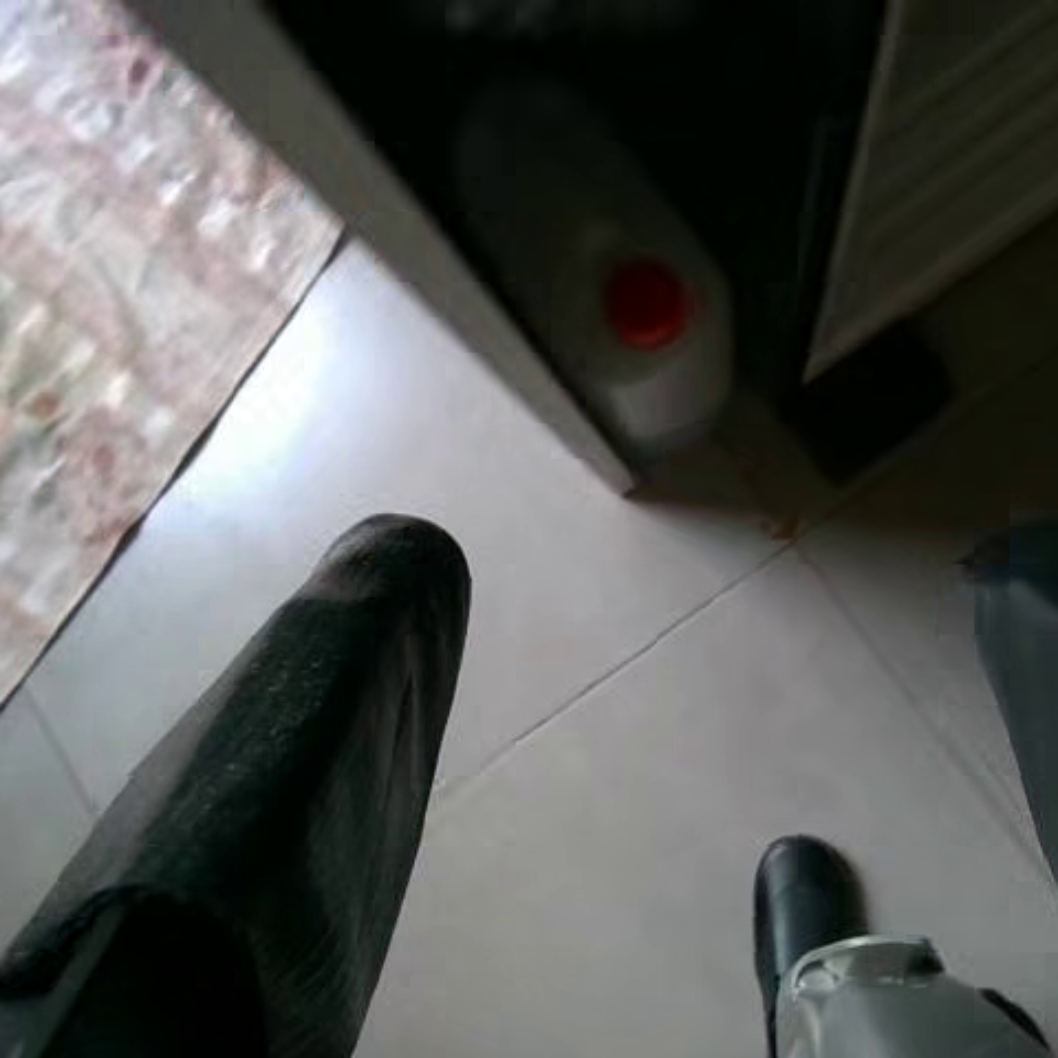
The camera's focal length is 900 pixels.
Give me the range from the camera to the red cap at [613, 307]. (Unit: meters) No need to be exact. Roughly 0.44 meters
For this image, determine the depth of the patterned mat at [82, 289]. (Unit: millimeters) Roughly 760 millimeters
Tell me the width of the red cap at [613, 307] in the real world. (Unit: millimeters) Roughly 44 millimeters
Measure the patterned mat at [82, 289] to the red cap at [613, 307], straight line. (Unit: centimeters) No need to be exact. Roughly 58 centimeters
